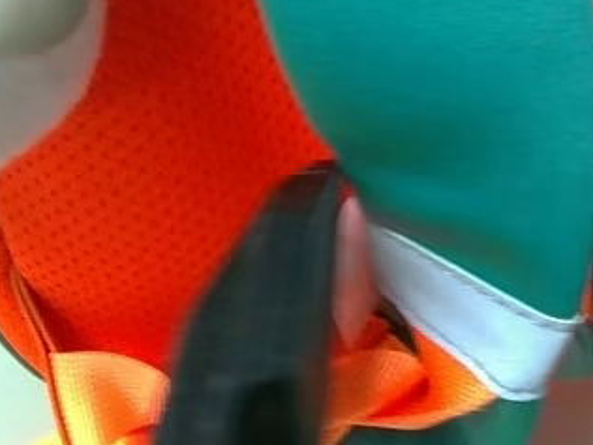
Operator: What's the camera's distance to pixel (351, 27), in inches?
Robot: Its depth is about 3.9 inches.
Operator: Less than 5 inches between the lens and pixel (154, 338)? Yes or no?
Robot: No.
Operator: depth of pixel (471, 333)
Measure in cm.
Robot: 11.6 centimetres from the camera.
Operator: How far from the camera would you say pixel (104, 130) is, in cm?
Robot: Pixel (104, 130) sits about 14.1 centimetres away.
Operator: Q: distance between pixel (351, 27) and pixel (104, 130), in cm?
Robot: 6.1 centimetres or so.
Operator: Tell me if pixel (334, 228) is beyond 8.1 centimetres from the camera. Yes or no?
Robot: Yes.
